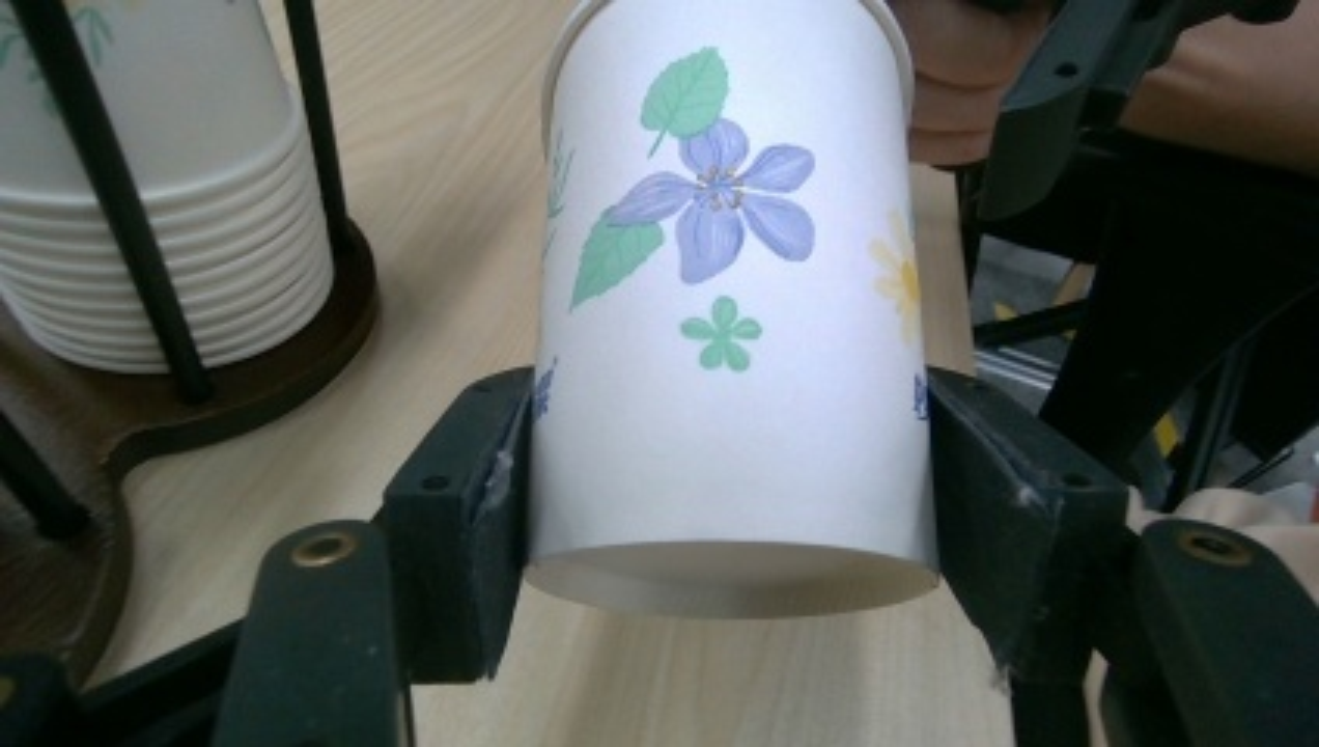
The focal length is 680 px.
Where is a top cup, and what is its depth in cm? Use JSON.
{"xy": [181, 54], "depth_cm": 12.5}
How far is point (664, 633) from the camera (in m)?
0.163
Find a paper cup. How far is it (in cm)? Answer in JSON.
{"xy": [729, 434], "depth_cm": 6.5}
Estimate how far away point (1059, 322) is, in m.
1.203
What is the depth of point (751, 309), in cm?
6.9
